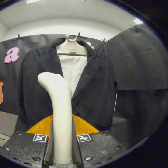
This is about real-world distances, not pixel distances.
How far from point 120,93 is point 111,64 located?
2.061 feet

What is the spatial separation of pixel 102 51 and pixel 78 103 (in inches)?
35.91

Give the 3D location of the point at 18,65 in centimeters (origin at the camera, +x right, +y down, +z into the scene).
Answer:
(-62.5, -22.0, 50.5)

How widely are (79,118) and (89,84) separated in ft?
0.507

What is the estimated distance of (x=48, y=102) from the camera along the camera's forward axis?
20.4cm

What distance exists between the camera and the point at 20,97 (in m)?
0.209

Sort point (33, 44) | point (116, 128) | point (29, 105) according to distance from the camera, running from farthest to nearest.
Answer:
point (116, 128), point (33, 44), point (29, 105)

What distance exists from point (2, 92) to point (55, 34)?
3.214 feet

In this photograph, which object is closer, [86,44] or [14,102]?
[86,44]

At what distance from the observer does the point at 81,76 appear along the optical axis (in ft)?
0.809

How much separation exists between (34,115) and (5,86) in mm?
683

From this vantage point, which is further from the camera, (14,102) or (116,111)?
(116,111)

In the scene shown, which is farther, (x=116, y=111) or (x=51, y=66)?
(x=116, y=111)

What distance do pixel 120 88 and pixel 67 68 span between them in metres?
0.648

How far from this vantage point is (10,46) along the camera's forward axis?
0.429m

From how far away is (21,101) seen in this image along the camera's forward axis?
0.210m

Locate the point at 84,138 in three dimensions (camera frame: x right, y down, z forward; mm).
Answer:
(6, 66, 60)

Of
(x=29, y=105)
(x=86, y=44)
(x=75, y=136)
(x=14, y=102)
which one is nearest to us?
(x=75, y=136)

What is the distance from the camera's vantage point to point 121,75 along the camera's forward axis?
701 millimetres

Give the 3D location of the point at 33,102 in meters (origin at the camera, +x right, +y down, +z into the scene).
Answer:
(-0.154, 0.069, 0.190)

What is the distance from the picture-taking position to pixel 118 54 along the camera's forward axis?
0.707 m

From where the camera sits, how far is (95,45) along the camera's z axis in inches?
33.95

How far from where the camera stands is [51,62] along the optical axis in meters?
0.218
